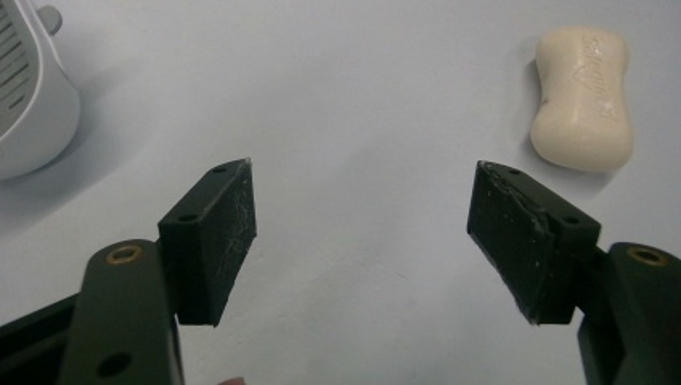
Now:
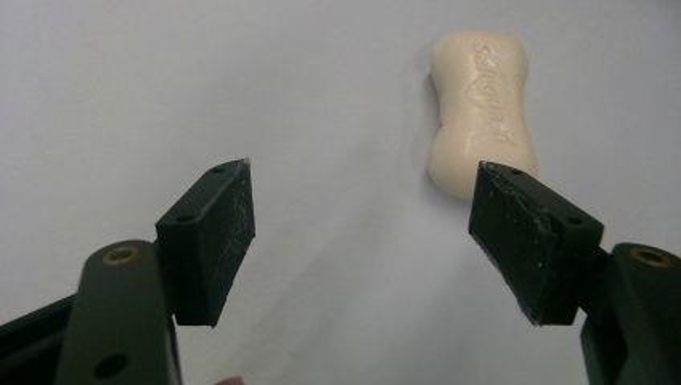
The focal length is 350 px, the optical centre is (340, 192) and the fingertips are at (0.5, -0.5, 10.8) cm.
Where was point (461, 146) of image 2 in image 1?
[568, 118]
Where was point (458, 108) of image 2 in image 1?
[566, 87]
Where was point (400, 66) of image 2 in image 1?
[505, 53]
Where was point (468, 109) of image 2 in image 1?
[576, 88]
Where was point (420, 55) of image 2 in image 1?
[521, 47]
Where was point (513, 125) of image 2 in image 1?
[616, 105]
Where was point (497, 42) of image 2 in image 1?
[604, 36]
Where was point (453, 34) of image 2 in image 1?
[561, 28]
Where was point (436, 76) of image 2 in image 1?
[541, 62]
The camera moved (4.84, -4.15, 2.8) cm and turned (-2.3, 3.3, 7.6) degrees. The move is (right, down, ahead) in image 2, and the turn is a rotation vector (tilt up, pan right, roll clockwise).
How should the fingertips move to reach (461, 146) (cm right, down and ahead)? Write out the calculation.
Same point in image 1: (568, 118)
Lens distortion: small
With the camera's turn undone = (568, 118) rotated by (2.3, -3.3, -7.6) degrees = (530, 78)
Parallax in x = 530 − 461 = 69 px
Pixels from centre = 530 − 340 = 190 px
Depth = (focal length × move right − pixels from centre × move ahead) / parallax = (350 × 4.84 − 190 × 2.8) / 69 = (1694 − 532) / 69 = 1162 / 69 = 16.8 cm
Right of the camera = (x − centre x) × depth / focal length = (461 − 340) × 16.8 / 350 = 5.8 cm
Down from the camera = (y − centre y) × depth / focal length = (146 − 192) × 16.8 / 350 = -2.2 cm
From the fingertips = (right, down, depth) − fingertips = (5.8, -2.2, 16.8) − (0.5, -0.5, 10.8) = (5.3, -1.7, 6.0) cm
Is that point where the fingertips would close? no
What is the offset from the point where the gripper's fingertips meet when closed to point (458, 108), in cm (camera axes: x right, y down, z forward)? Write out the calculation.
Same point in image 1: (566, 87)
Lens distortion: small
With the camera's turn undone = (566, 87) rotated by (2.3, -3.3, -7.6) degrees = (525, 48)
Parallax in x = 525 − 458 = 67 px
Pixels from centre = 525 − 340 = 185 px
Depth = (focal length × move right − pixels from centre × move ahead) / parallax = (350 × 4.84 − 185 × 2.8) / 67 = (1694 − 518) / 67 = 1176 / 67 = 17.6 cm
Right of the camera = (x − centre x) × depth / focal length = (458 − 340) × 17.6 / 350 = 5.9 cm
Down from the camera = (y − centre y) × depth / focal length = (108 − 192) × 17.6 / 350 = -4.2 cm
From the fingertips = (right, down, depth) − fingertips = (5.9, -4.2, 17.6) − (0.5, -0.5, 10.8) = (5.4, -3.7, 6.8) cm
Is that point where the fingertips would close? no
